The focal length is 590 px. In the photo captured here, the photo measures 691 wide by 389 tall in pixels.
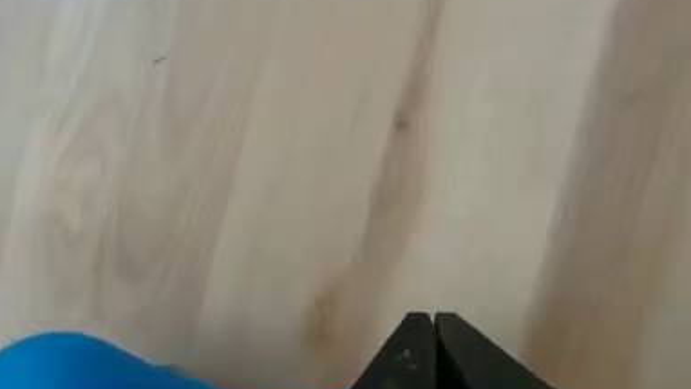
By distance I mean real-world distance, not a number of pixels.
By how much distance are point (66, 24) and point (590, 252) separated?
0.194 meters

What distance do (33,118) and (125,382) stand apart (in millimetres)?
127

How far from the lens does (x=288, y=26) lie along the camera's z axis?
0.586 ft

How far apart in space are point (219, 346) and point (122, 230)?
5.4 cm

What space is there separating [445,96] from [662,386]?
0.285 ft

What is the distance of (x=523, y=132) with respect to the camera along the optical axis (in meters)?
0.145

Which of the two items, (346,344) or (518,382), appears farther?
(346,344)

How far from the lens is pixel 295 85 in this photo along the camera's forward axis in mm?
175

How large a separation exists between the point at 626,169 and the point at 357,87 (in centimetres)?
7.4

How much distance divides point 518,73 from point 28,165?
0.176 meters

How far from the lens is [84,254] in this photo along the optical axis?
8.02 inches

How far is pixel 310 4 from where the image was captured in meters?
0.176

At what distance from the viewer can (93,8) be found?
21.6cm

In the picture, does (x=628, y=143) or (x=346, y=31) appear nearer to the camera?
(x=628, y=143)

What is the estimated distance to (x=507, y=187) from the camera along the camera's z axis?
0.144 metres

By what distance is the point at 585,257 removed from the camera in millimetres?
134

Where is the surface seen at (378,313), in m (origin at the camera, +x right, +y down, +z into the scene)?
(0.009, 0.032, 0.155)

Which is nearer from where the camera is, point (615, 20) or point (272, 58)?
point (615, 20)

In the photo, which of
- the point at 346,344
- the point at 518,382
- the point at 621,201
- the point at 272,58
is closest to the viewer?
the point at 518,382

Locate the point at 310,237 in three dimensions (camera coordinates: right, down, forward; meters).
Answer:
(-0.010, 0.012, 0.166)

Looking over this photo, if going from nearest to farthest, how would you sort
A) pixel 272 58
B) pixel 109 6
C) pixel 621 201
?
pixel 621 201 < pixel 272 58 < pixel 109 6

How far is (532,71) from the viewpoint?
14.6cm

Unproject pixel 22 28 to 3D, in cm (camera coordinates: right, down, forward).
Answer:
(-12.0, -6.2, 23.1)
